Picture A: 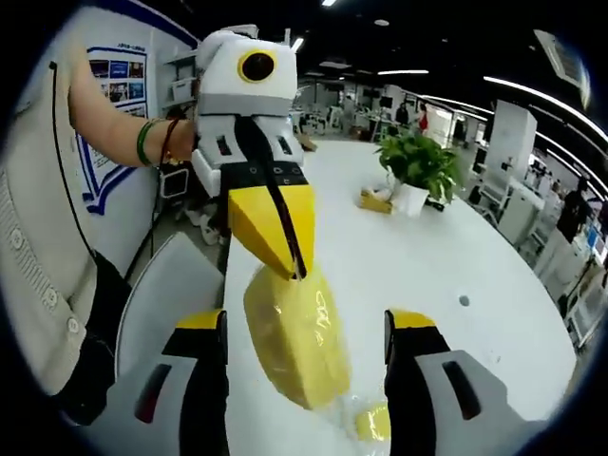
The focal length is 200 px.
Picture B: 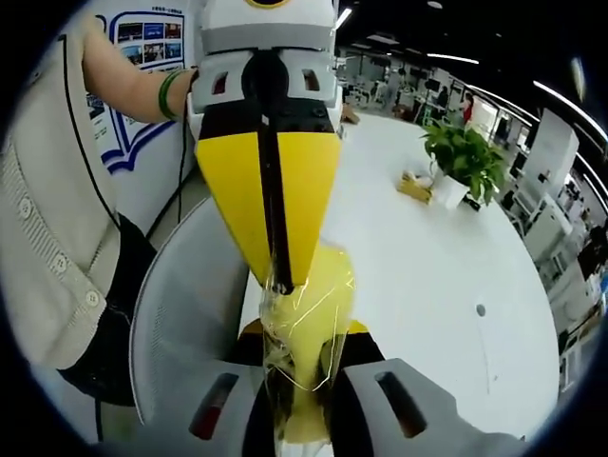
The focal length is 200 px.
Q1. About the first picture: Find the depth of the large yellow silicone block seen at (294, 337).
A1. 8.9 cm

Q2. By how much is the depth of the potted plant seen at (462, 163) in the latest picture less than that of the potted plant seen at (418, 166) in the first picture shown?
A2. 11.4 cm

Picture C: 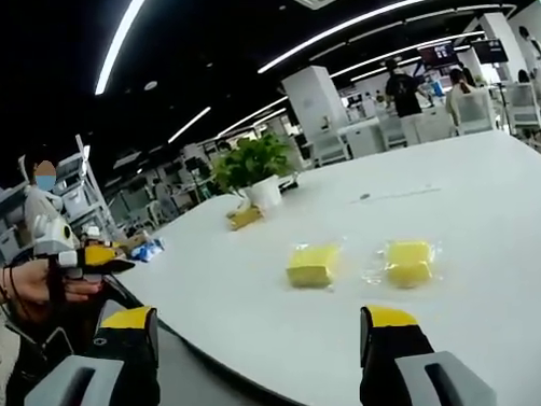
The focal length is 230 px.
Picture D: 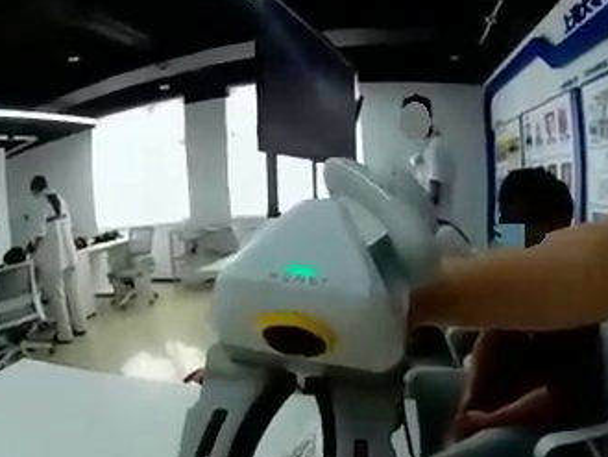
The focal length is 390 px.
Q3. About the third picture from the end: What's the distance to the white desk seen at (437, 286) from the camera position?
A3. 41.3 cm

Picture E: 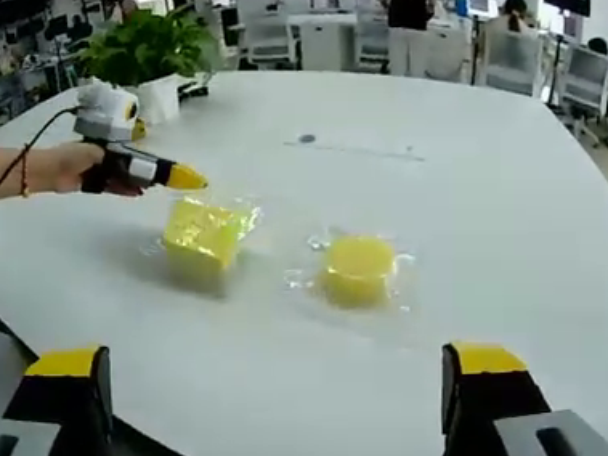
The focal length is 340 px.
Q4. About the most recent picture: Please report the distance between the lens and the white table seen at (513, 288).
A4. 35.8 cm

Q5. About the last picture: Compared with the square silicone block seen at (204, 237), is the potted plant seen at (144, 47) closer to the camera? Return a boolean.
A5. false

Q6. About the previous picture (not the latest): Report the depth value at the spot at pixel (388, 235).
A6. 14.0 cm

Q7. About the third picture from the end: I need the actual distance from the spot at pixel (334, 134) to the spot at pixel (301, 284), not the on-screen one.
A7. 350.4 cm

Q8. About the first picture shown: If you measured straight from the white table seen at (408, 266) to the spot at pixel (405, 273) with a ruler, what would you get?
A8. 3.4 cm

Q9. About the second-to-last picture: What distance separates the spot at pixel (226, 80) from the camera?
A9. 495.2 cm

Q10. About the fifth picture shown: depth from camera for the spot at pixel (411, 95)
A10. 90.8 cm

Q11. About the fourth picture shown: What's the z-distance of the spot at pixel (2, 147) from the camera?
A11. 522.6 cm

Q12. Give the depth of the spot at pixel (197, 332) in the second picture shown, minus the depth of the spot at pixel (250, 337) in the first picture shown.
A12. -4.6 cm

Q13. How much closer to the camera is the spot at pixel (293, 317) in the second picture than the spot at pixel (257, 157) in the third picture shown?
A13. 86.0 cm

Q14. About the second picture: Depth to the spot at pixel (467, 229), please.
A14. 56.5 cm

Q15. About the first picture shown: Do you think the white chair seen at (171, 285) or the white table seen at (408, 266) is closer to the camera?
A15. the white chair

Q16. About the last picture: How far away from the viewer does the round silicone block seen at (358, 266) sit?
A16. 36.1 cm

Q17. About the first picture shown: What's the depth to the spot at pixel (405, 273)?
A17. 48.6 cm

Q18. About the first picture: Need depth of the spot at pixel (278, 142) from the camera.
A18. 14.0 cm

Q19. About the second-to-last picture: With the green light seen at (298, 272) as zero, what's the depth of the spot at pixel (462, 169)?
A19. 435.1 cm

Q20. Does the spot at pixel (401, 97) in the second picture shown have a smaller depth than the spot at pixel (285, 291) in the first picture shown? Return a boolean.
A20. false

